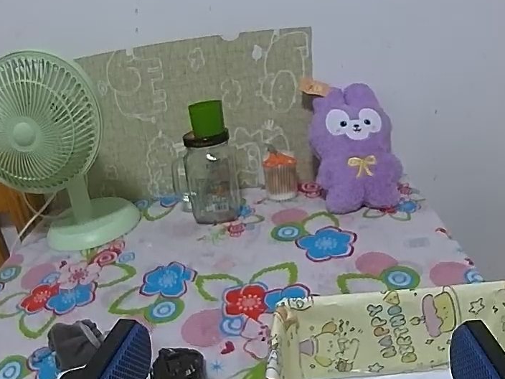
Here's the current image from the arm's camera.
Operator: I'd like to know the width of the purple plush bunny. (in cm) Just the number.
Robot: 12.0
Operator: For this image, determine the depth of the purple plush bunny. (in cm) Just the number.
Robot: 67.5
